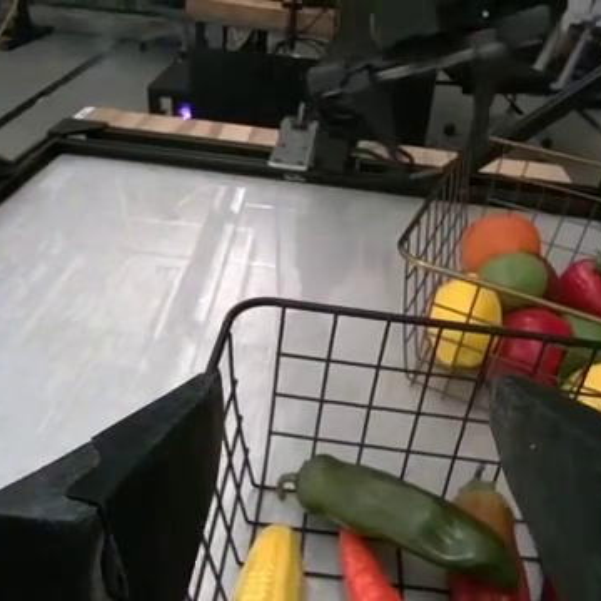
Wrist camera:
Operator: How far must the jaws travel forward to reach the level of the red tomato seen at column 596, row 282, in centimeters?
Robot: 35.6 centimeters
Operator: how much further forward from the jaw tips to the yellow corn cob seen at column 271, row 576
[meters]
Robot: 0.099 meters
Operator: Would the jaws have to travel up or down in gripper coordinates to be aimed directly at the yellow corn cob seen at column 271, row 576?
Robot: down
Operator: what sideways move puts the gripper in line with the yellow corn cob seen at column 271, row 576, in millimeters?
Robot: left: 28 millimeters
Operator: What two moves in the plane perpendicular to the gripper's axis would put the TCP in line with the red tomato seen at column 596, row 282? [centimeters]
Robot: right: 24.3 centimeters and down: 8.7 centimeters
